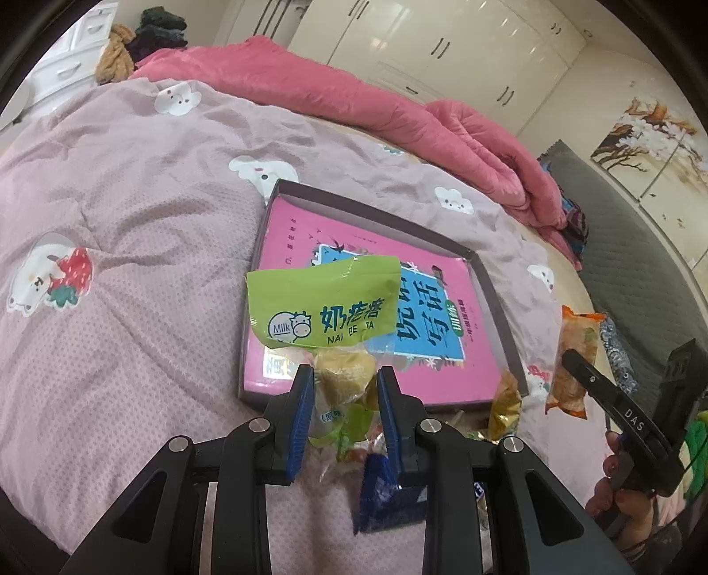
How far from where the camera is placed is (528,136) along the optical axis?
201.0cm

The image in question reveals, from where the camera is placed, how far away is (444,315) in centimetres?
30.6

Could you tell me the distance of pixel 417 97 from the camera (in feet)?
6.408

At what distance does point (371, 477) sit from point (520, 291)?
0.417m

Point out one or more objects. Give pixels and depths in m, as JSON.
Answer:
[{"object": "snacks", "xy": [505, 407], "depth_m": 0.208}, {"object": "pink book", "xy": [301, 230], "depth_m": 0.277}, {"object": "pink bedspread", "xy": [133, 186], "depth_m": 0.194}, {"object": "green packet", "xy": [325, 308], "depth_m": 0.109}, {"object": "tray", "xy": [486, 285], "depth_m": 0.355}]

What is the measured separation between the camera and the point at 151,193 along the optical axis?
0.201 metres

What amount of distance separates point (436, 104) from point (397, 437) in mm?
1108

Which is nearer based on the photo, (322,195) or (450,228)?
(322,195)

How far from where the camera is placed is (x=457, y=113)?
2.572 ft

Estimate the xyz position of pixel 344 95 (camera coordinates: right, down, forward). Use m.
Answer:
(-0.011, -0.513, 0.534)

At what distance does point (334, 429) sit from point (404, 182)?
16.48 inches

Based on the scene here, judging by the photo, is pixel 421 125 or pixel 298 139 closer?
pixel 298 139

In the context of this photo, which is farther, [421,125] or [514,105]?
[514,105]

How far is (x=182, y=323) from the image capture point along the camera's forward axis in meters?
0.170

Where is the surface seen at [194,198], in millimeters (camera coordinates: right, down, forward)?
(-151, -102, 222)

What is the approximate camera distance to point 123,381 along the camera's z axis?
0.125 meters

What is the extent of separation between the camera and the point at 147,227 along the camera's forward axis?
0.191 metres

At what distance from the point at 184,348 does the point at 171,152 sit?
0.252 m
